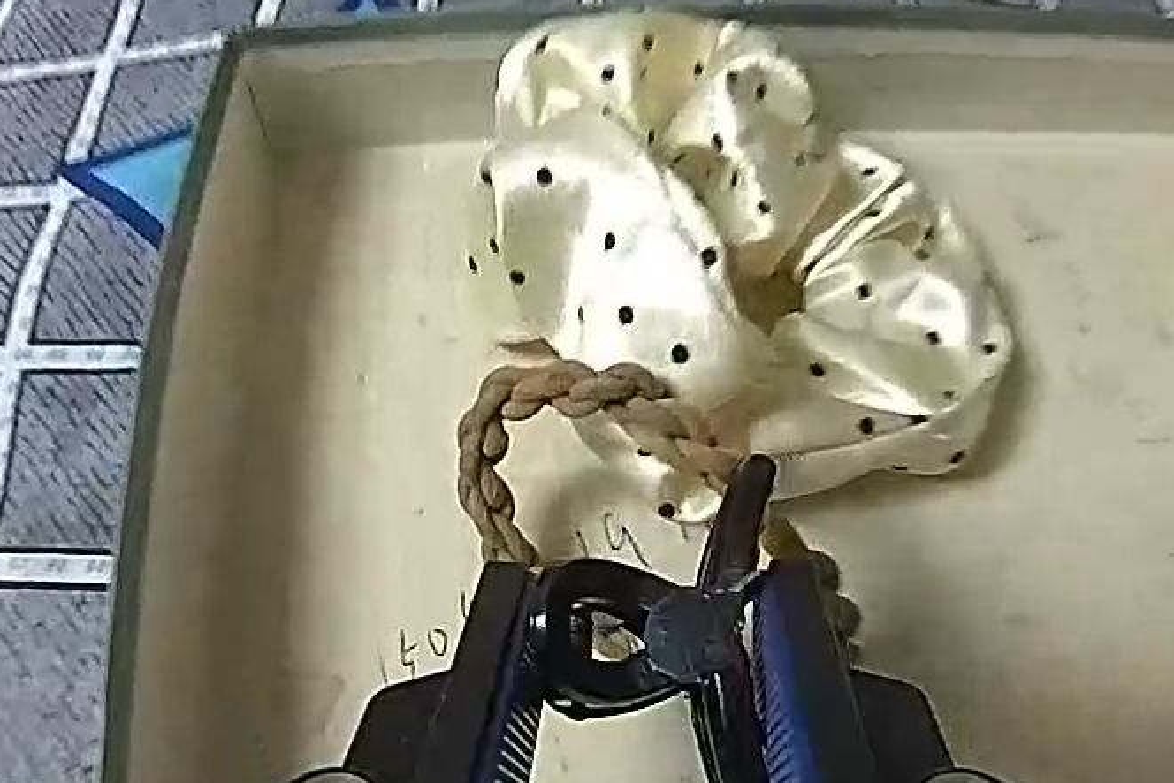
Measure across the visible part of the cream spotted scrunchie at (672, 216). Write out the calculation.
Actual size ≈ 9.5 cm
Edges: (496, 110), (994, 390)
Size in pixels = √((994 - 496)² + (390 - 110)²) = 571 px
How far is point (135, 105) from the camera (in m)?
0.229
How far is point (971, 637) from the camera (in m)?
0.166
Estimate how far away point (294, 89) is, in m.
0.201
